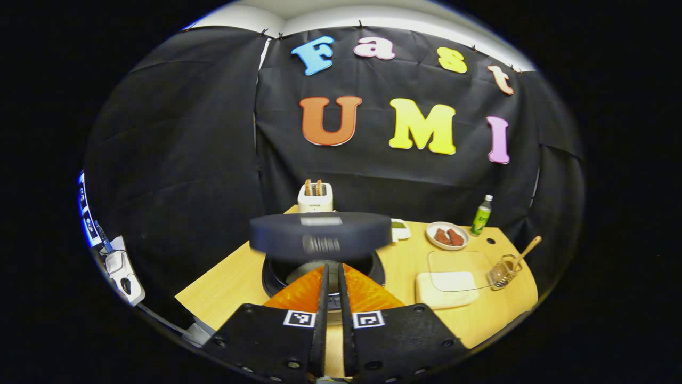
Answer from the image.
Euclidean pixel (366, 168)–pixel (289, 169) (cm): 39.4
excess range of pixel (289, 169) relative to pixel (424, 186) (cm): 11.4
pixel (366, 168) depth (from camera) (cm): 78.6
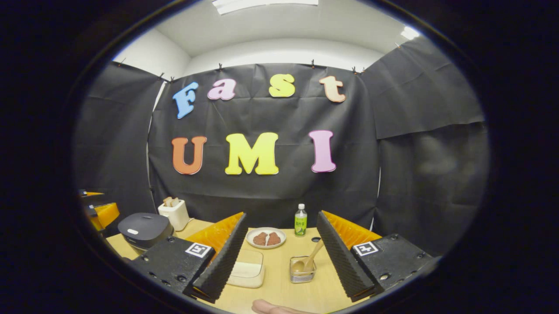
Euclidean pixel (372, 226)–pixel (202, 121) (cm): 163.1
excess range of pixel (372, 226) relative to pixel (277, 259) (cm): 38.4
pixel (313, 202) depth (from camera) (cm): 87.4
